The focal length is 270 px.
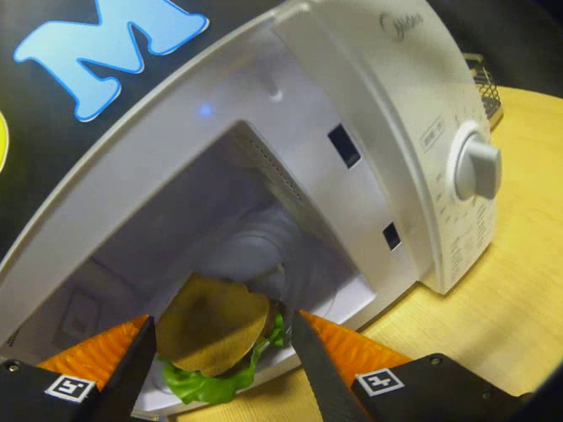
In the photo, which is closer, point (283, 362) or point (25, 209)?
point (283, 362)

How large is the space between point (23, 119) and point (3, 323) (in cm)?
52.6

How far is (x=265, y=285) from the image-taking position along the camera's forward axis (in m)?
0.259

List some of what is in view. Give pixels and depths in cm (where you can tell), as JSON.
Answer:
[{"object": "wooden table", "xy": [526, 301]}, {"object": "open microwave", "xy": [350, 141]}, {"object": "knob", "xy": [476, 166]}, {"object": "burger", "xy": [216, 340], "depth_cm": 17.7}]

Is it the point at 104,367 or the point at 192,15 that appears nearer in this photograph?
the point at 104,367

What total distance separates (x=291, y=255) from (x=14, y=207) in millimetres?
578

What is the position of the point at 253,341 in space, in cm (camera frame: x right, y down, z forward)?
(-1.5, 10.2, 16.9)

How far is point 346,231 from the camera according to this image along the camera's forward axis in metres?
0.138

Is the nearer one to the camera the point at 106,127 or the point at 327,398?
the point at 327,398

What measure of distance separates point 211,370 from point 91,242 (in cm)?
13.9

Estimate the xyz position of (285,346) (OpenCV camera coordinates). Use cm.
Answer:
(0.8, 12.0, 19.0)

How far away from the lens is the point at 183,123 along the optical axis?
8.4 centimetres

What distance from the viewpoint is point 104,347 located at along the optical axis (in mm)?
89

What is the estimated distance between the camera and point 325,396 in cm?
8.7

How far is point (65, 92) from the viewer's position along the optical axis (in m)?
0.357

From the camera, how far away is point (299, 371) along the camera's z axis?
0.642ft

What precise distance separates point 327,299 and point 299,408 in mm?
112

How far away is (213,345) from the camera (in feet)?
0.571
